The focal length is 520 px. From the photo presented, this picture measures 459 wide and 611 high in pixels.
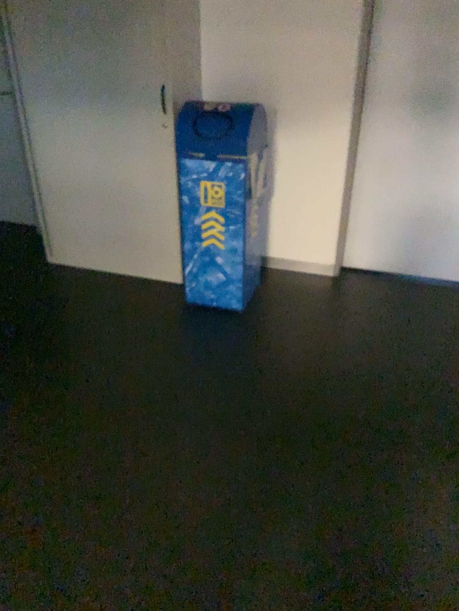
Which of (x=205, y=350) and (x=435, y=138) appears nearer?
(x=205, y=350)

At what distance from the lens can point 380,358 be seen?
2.54 metres

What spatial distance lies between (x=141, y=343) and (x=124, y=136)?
1195 millimetres

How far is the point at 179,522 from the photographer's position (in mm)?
1697

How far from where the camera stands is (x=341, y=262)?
3.45m

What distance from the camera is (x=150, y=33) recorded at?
2590 millimetres

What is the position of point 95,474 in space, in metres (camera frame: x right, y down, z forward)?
(-0.48, 0.64, 1.88)

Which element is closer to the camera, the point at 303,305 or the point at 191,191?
the point at 191,191

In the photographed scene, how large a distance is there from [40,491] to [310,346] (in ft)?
4.68

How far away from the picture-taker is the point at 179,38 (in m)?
2.62

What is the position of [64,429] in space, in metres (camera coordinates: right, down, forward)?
(-0.66, 0.53, 2.08)

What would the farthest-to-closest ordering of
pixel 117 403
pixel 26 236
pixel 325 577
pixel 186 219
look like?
1. pixel 26 236
2. pixel 186 219
3. pixel 117 403
4. pixel 325 577

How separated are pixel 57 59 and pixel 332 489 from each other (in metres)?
2.58

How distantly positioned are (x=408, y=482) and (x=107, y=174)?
7.57ft

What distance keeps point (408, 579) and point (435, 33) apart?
2.57 m

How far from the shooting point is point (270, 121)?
3.03 meters

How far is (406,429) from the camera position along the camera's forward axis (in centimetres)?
209

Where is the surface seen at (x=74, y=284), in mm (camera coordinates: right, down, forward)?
(-970, -93, 3236)

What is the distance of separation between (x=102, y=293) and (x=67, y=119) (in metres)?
1.03

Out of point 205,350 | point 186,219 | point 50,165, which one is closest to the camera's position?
point 205,350

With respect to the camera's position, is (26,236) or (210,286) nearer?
(210,286)

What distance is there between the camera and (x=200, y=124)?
2529 mm

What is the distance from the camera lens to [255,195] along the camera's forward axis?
3.00 meters
